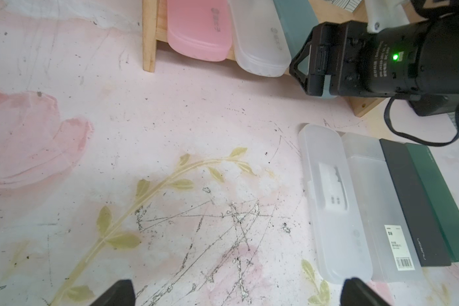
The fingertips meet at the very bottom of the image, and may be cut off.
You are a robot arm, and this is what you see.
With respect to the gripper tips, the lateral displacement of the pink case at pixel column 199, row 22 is 4.3 centimetres to the left.
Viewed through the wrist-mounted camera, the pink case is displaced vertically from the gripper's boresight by 11.2 centimetres up.
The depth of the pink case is 25.0 centimetres.
